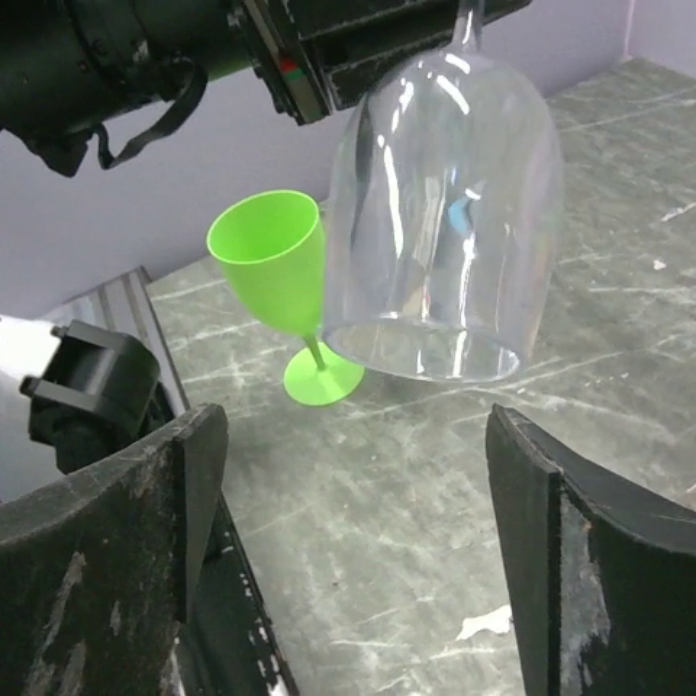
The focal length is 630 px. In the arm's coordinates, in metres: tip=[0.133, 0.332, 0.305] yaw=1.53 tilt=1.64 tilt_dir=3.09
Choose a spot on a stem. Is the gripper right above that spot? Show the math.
Stem: at (469, 29)
Spot straight below the gripper: below the image
Offset right in the image ≈ 0.043 m
Offset up in the image ≈ 0.135 m
Image right, in the arm's axes = (cos(yaw), sin(yaw)) = (cos(1.53), sin(1.53)) = (0.041, 0.999)
Image up, in the arm's axes = (-sin(yaw), cos(yaw)) = (-0.999, 0.041)
Move = offset right × image right + offset up × image up = 0.043 × (0.041, 0.999) + 0.135 × (-0.999, 0.041) = (-0.133, 0.048) m
Target = tip + move = (0.133, 0.332) + (-0.133, 0.048) = (0.000, 0.380) m
Length of the move = √((-0.133)² + 0.048²) = 0.141 m
Lined up (within 0.02 m)? 0.141 ≥ 0.02, so no
